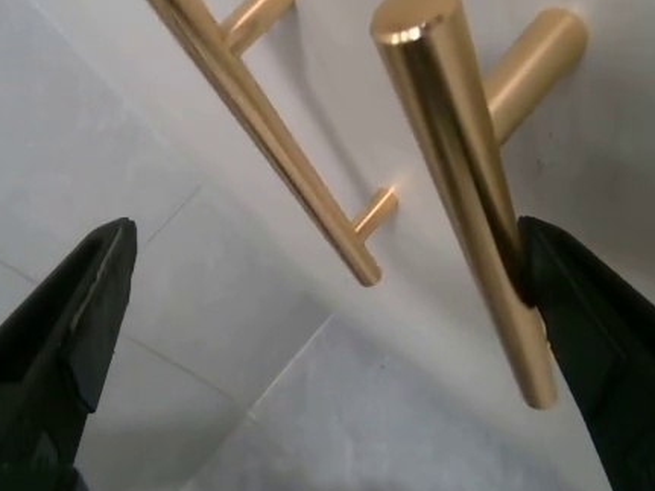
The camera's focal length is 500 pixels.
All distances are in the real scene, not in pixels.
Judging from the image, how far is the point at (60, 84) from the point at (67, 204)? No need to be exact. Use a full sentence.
In the real scene, the point at (60, 84) and the point at (67, 204) are separated by 125 mm, point to point.
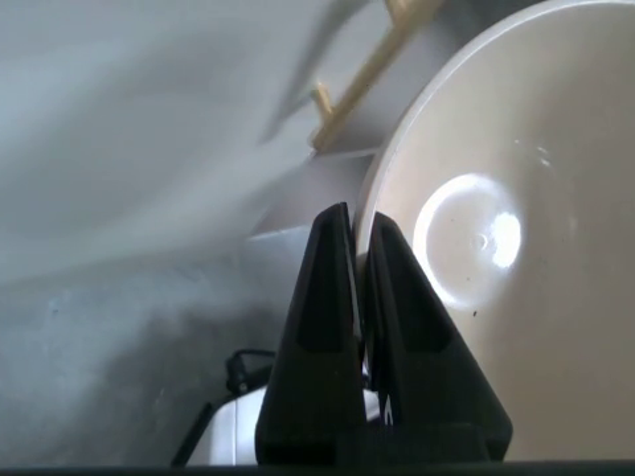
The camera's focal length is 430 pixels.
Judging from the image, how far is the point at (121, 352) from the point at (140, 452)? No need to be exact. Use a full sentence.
In the real scene, the point at (121, 352) and the point at (140, 452) are separated by 163 mm, point to point.
